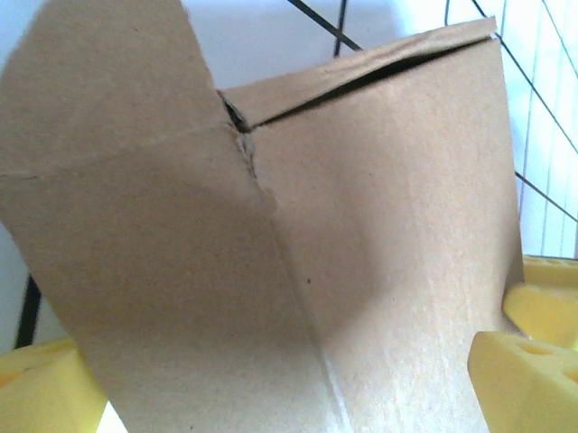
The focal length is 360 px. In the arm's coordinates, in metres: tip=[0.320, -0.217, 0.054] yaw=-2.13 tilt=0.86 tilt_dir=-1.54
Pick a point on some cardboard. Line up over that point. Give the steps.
Cardboard: at (285, 261)
Spot straight below the gripper: (292, 348)
Offset right in the picture ≈ -0.006 m
Offset up in the picture ≈ 0.025 m
Picture right, in the arm's axes = (cos(yaw), sin(yaw)) = (cos(-2.13), sin(-2.13)) = (-0.531, -0.848)
Picture up, in the arm's axes = (-sin(yaw), cos(yaw)) = (0.848, -0.531)
Move = offset right * picture right + offset up * picture up = -0.006 * (-0.531, -0.848) + 0.025 * (0.848, -0.531) = (0.024, -0.008) m
Goal = tip + move = (0.320, -0.217) + (0.024, -0.008) = (0.344, -0.225) m
Distance to move = sqrt(0.024^2 + (-0.008)^2) = 0.025 m
Lined up to begin with (within 0.02 m)? 0.025 >= 0.02, so no
